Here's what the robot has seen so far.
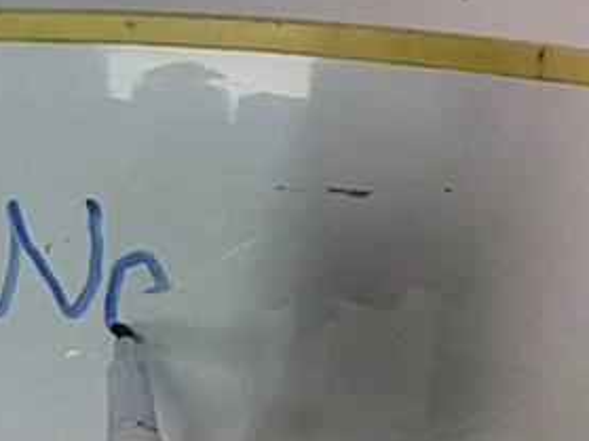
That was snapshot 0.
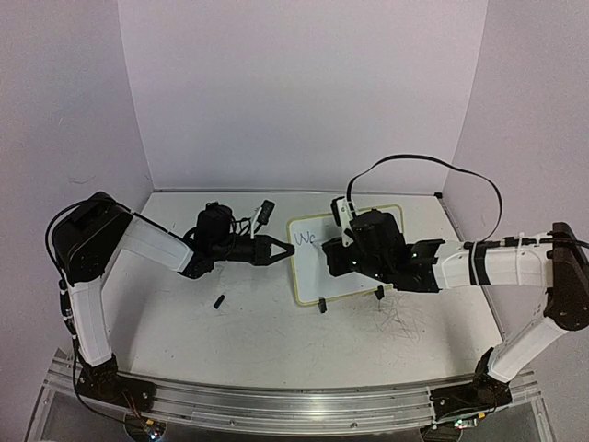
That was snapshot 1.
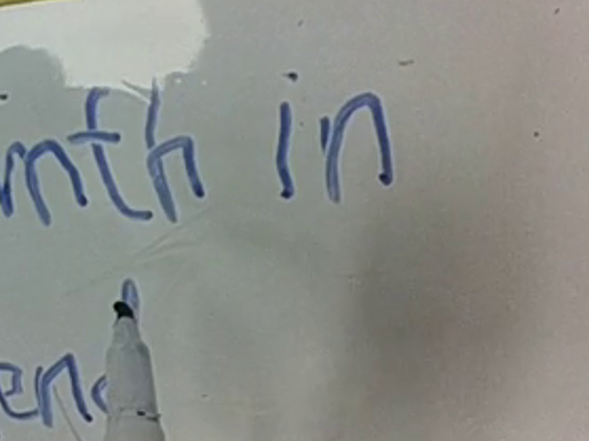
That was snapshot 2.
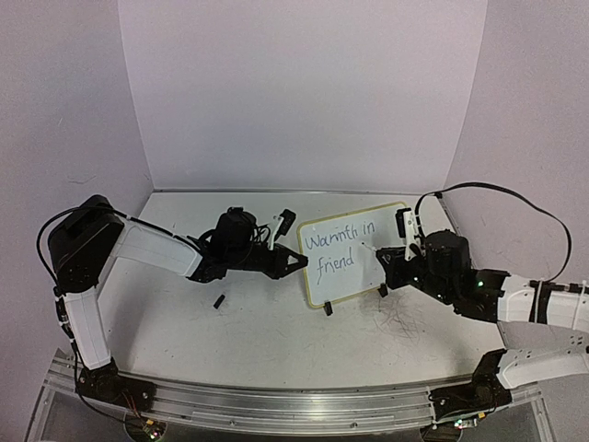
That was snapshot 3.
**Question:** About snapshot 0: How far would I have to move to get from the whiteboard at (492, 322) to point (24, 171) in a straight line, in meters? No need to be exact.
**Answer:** around 0.09 metres

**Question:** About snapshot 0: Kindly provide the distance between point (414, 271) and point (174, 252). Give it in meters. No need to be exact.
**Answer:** around 0.04 metres

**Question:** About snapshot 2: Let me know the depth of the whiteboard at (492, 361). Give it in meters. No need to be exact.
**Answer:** around 0.21 metres

